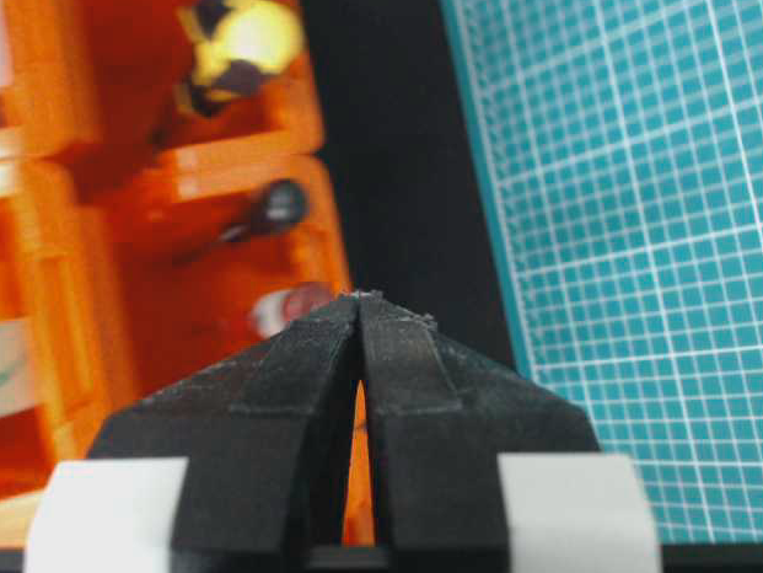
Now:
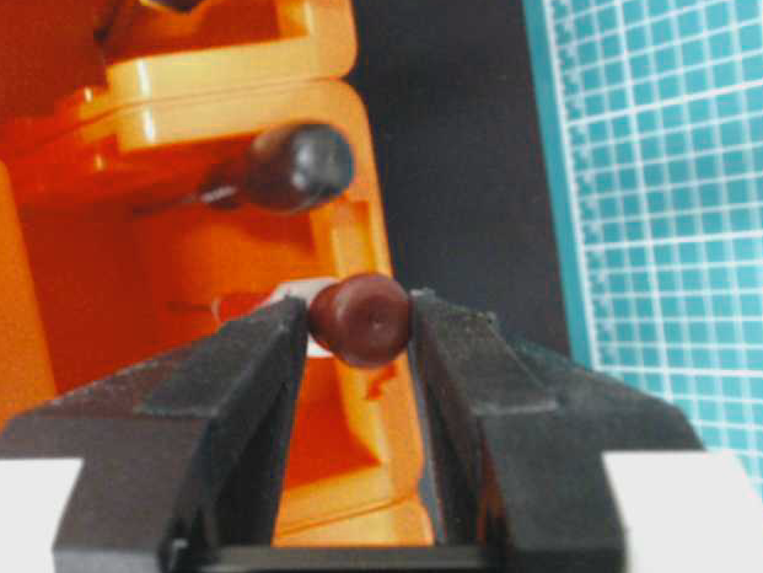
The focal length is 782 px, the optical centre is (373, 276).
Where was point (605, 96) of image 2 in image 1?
[521, 161]
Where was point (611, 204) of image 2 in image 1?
[531, 240]
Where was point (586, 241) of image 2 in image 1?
[517, 270]
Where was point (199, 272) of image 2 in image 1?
[226, 304]
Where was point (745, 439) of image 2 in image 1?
[640, 410]
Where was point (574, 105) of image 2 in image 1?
[501, 169]
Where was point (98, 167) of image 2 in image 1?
[154, 217]
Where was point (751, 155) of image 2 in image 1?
[618, 195]
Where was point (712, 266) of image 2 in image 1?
[603, 279]
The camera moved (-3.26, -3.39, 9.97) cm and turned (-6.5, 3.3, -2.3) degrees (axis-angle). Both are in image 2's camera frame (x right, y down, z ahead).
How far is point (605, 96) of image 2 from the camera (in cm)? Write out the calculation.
Same point in image 1: (521, 161)
Lens distortion: small
Without the rotation = (521, 161) rotated by (6.5, -3.3, 2.3) degrees = (484, 75)
Disparity in x = 484 - 605 = -121 px
Pixels from centre = 484 - 373 = 111 px
Depth = (focal length * move right - pixels from centre * move ahead) / disparity = (782 * (-3.26) - 111 * 9.97) / (-121) = (-2549.32 - 1106.67) / (-121) = -3655.99 / (-121) = 30.2 cm
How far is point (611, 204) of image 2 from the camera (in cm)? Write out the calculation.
Same point in image 1: (531, 240)
Lens distortion: small
Without the rotation = (531, 240) rotated by (6.5, -3.3, 2.3) degrees = (489, 157)
Disparity in x = 489 - 611 = -122 px
Pixels from centre = 489 - 373 = 116 px
Depth = (focal length * move right - pixels from centre * move ahead) / disparity = (782 * (-3.26) - 116 * 9.97) / (-122) = (-2549.32 - 1156.52) / (-122) = -3705.84 / (-122) = 30.4 cm
